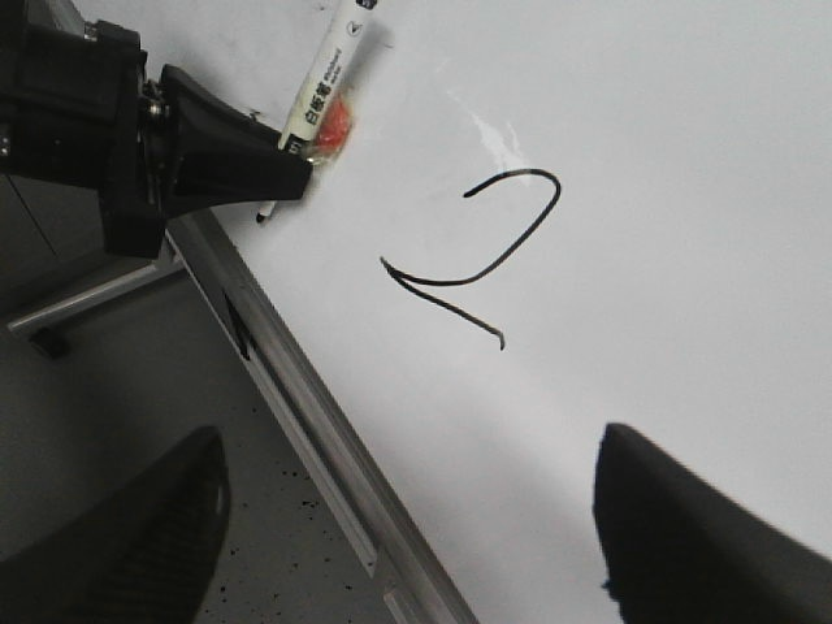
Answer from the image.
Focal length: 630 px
fingertip distance (the ledge at (311, 429)): 0.215 m
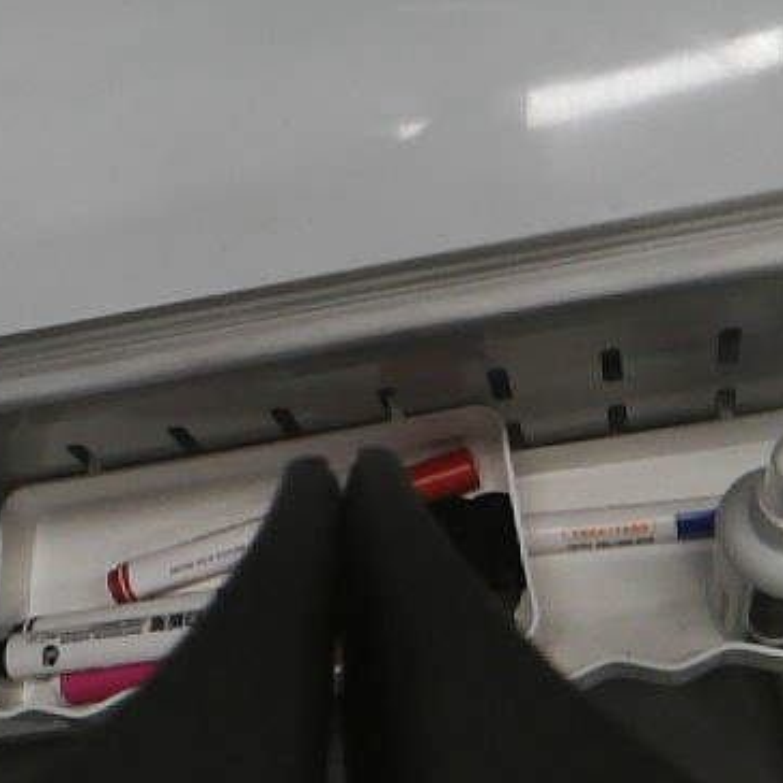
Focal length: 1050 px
fingertip distance (the marker tray at (48, 525)): 0.331 m
